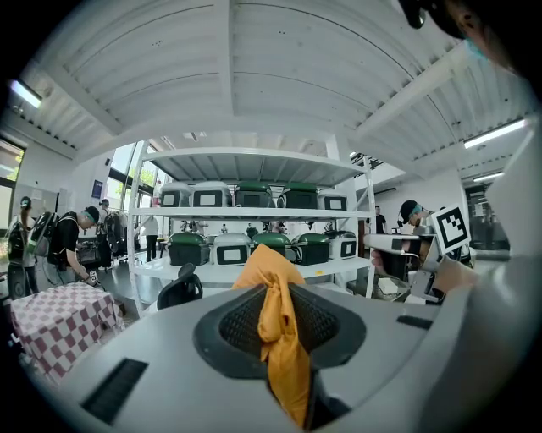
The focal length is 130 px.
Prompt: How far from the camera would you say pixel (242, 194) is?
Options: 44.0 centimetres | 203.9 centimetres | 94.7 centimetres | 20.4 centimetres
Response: 94.7 centimetres

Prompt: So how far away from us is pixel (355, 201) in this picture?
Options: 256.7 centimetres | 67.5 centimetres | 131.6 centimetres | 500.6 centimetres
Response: 131.6 centimetres

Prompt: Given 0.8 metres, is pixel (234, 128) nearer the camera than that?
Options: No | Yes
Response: No

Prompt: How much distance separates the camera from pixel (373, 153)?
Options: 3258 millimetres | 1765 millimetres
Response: 1765 millimetres

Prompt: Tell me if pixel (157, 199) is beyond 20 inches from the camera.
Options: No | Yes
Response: Yes

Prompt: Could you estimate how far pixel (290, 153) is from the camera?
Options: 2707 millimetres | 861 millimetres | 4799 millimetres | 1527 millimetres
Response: 861 millimetres

